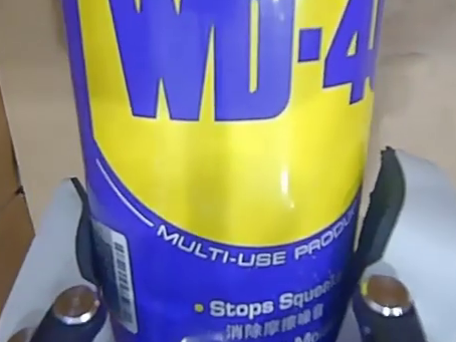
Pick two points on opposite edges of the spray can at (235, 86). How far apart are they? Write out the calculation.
Actual span ≈ 5.3 cm
Edge pixels: (73, 86), (373, 86)
Apparent span = 373 - 73 = 300 px
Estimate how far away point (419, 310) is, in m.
0.09
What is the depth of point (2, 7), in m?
0.14
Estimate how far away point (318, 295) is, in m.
0.10
